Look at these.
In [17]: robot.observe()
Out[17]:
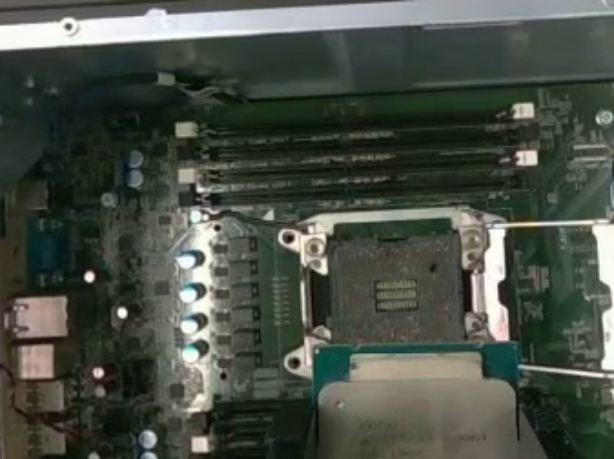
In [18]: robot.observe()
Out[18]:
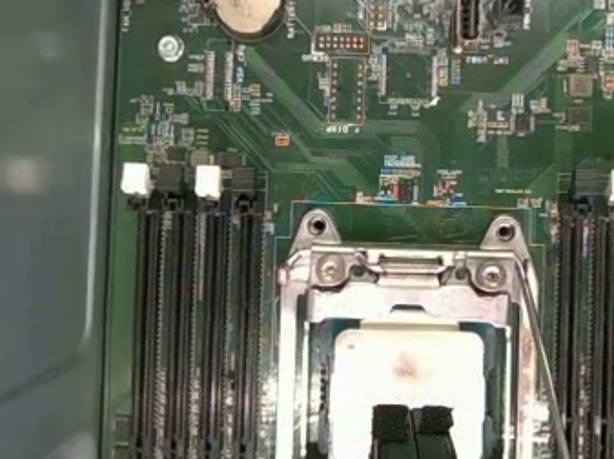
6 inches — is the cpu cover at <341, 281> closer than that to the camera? No
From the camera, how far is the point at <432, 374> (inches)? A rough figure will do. 8
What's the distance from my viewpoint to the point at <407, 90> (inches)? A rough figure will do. 8
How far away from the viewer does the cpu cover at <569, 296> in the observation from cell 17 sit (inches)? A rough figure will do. 13
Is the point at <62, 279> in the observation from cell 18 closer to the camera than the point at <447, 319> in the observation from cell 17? Yes
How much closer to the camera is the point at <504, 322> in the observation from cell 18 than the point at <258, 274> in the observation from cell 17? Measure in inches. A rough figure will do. 5
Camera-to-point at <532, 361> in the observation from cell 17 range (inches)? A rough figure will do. 13
